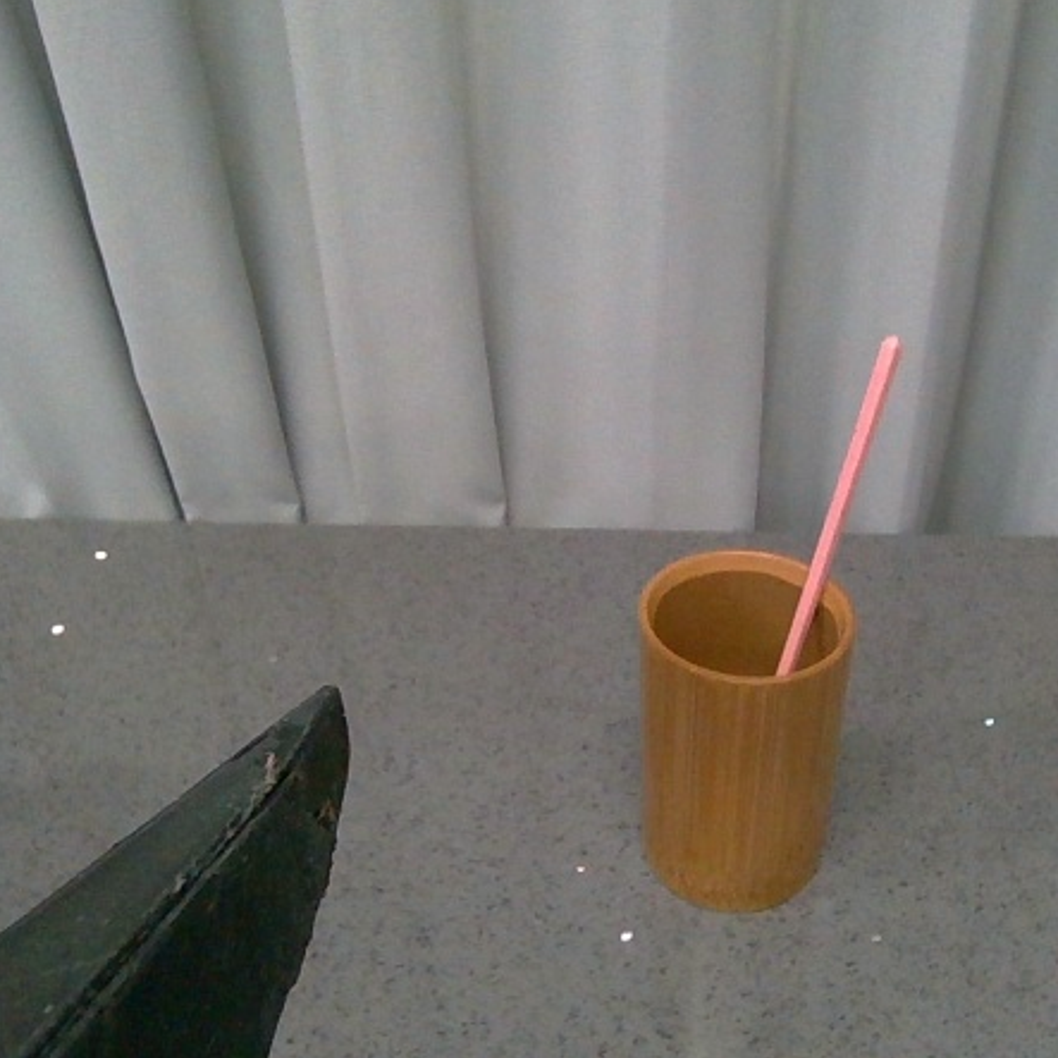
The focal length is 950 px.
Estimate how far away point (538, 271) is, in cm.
58.4
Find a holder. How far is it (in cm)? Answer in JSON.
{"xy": [743, 753], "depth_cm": 34.8}
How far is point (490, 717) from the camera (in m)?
0.495
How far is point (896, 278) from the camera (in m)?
0.570
